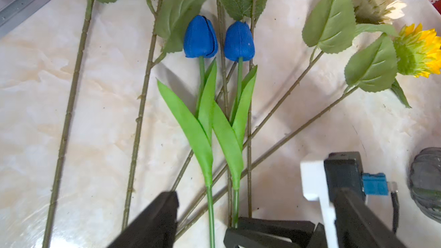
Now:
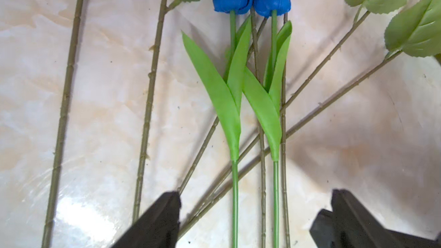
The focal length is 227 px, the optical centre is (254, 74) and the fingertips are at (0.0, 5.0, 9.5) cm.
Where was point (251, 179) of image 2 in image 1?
[220, 208]
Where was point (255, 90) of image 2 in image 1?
[221, 125]
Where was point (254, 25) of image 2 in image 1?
[225, 69]
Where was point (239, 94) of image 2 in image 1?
[210, 129]
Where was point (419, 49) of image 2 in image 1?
[371, 85]
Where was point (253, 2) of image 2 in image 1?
[222, 50]
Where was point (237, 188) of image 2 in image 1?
[212, 211]
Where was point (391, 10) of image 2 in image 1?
[340, 51]
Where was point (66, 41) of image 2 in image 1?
[66, 92]
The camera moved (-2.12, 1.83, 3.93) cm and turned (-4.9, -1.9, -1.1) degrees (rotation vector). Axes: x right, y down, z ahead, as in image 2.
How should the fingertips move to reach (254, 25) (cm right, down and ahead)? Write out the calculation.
Match in image 1: (225, 69)
Lens distortion: small, but non-square pixels can throw off triangulation
Estimated depth ≈ 22.7 cm
Right of the camera ≈ 0.0 cm
Down from the camera ≈ -4.7 cm
Offset = (right, down, depth) - fingertips = (0.0, -4.7, 22.7) - (0.0, 5.0, 9.5) = (0.0, -9.7, 13.2) cm
Between the fingers? no
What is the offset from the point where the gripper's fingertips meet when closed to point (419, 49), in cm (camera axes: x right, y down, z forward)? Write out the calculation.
Match in image 1: (371, 85)
Lens distortion: small
Corrected for the turn = (371, 85) rotated by (4.9, 1.9, 1.1) degrees = (381, 68)
Parallax in x = 381 - 419 = -38 px
Pixels from centre = 381 - 254 = 127 px
Depth = (focal length × move right - pixels from centre × move ahead) / parallax = (227 × (-2.12) - 127 × 3.93) / (-38) = (-481.24 - 499.11) / (-38) = -980.35 / (-38) = 25.8 cm
Right of the camera ≈ 18.7 cm
Down from the camera ≈ -2.7 cm
Offset = (right, down, depth) - fingertips = (18.7, -2.7, 25.8) - (0.0, 5.0, 9.5) = (18.7, -7.7, 16.3) cm
Between the fingers? no
